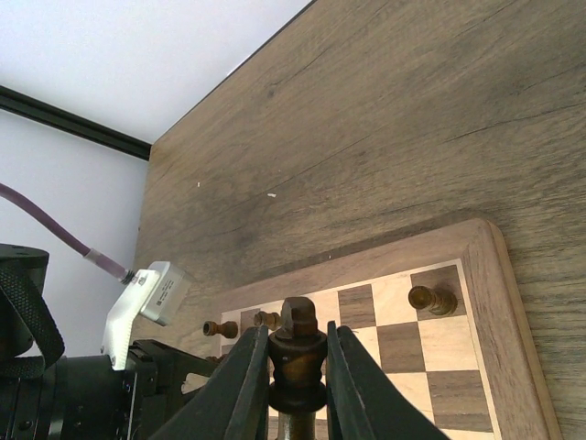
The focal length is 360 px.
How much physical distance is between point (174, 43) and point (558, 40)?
1.614ft

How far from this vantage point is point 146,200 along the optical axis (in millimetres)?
687

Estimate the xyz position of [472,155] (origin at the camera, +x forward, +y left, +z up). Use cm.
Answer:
(25.0, -12.8, 4.6)

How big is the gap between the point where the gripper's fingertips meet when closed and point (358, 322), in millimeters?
171

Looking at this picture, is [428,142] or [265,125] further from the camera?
[265,125]

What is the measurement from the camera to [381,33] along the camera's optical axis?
344 millimetres

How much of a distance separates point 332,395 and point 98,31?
61.4 centimetres

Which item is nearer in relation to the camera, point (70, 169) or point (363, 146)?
point (363, 146)

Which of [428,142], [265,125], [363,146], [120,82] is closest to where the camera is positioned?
[428,142]

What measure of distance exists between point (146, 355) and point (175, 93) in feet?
1.73

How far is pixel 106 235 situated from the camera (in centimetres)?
70.0

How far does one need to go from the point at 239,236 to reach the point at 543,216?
30.8 centimetres

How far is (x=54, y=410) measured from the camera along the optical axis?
20.7 centimetres

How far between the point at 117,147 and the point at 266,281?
0.58m

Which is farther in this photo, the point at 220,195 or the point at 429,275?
the point at 220,195

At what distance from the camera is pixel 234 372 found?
66 mm

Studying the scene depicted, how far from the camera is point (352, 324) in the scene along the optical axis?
0.848 feet

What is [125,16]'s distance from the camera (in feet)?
1.62

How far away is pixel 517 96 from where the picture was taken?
23.8cm

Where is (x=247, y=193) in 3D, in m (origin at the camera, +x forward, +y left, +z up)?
(0.441, 0.054, 0.032)

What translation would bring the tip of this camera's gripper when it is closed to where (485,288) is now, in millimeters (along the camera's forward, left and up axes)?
(106, -109, -4)

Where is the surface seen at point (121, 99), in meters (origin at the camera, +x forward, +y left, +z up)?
(0.653, 0.313, 0.222)

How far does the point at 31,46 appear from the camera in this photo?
542mm

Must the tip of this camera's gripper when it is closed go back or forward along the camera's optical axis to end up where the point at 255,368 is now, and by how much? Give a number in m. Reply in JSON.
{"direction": "back", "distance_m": 0.026}

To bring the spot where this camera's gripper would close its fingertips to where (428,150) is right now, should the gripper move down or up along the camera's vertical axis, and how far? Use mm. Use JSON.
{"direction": "up", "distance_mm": 88}

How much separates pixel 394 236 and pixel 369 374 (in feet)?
0.74

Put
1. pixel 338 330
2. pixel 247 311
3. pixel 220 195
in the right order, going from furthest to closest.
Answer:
pixel 220 195
pixel 247 311
pixel 338 330
